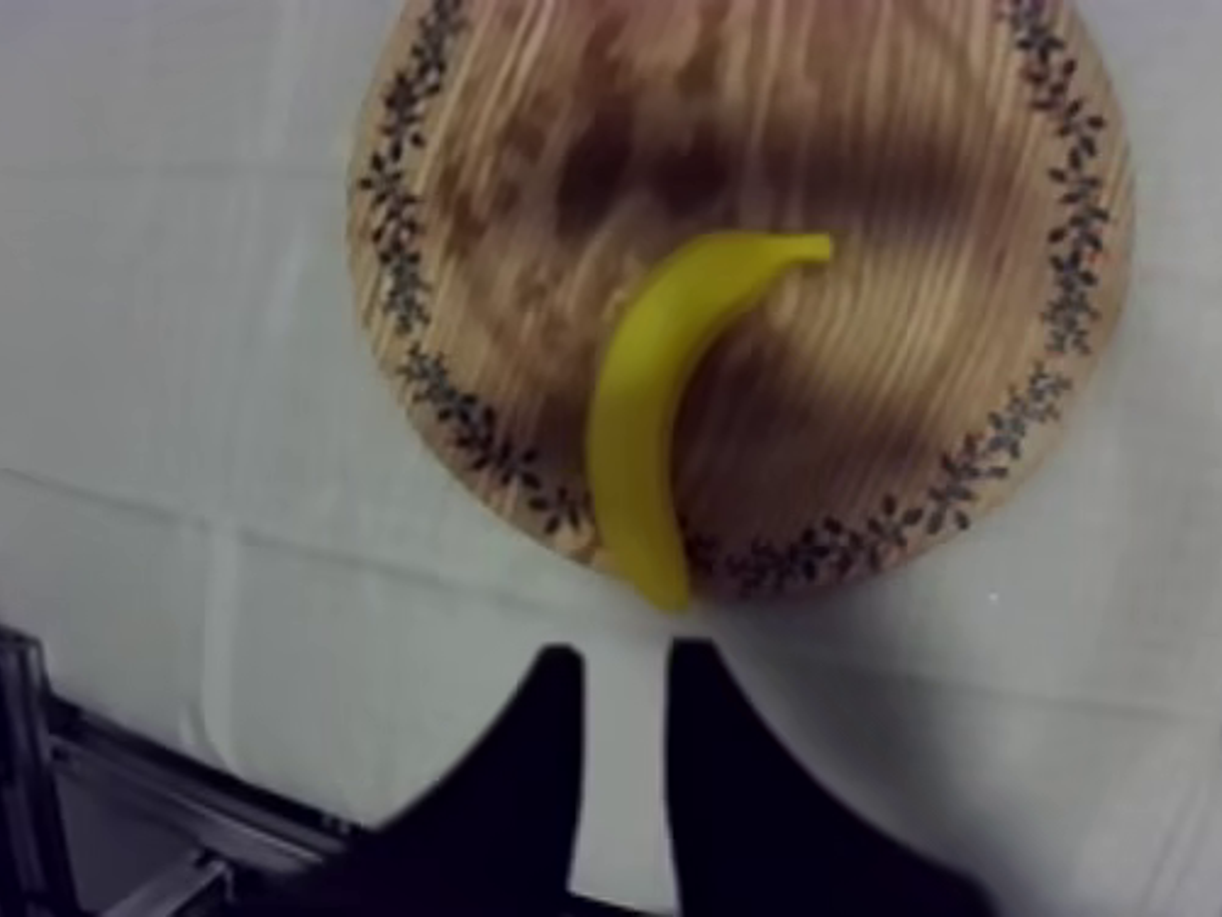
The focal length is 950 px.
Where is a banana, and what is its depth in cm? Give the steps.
Position in the image: (706, 284)
Edges: (612, 558), (748, 232)
Span in the image = sqrt((748 - 612)^2 + (558 - 232)^2) = 353 px
Physical span: about 12.6 cm
Distance = focal length * physical span / span in the image = 950 * 12.6 / 353 = 33.9 cm
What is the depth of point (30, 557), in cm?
44.9
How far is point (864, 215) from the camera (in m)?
0.337
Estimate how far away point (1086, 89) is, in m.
0.303
